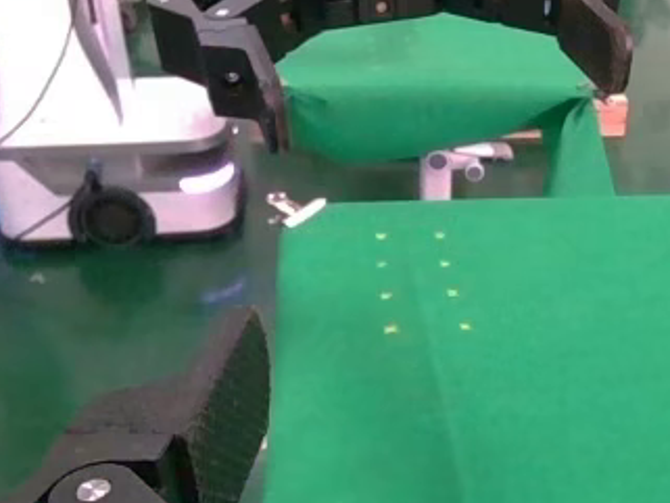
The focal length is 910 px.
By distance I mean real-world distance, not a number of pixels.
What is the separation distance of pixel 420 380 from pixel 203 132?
109.7cm

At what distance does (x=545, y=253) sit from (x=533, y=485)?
1.139 feet

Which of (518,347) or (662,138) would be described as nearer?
(518,347)

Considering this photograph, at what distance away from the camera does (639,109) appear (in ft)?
7.634

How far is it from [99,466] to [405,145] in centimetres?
129.8

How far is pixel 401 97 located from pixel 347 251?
0.385 meters

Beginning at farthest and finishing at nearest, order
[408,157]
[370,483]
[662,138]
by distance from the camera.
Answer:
[662,138]
[408,157]
[370,483]

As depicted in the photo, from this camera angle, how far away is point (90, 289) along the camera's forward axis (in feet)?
5.652

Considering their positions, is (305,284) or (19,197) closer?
(305,284)

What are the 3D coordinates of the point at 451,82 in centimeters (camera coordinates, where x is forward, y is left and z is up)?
(133.5, -17.4, 24.8)

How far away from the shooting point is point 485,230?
105.3cm

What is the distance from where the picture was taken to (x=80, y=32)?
175.3 centimetres

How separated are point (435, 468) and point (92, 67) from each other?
1.270m

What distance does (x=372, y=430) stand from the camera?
794 mm

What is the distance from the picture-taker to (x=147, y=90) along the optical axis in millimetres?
1969

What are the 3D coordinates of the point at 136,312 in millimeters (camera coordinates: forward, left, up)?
(1654, 332, -106)

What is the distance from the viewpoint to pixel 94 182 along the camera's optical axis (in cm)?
181.0

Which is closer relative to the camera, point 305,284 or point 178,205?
point 305,284

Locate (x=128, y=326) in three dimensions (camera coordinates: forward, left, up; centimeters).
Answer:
(161.7, 33.9, -12.8)

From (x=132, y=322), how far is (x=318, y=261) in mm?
684

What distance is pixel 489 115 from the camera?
4.427ft

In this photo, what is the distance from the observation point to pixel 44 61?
5.761 ft

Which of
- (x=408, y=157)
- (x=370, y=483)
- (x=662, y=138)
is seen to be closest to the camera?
(x=370, y=483)
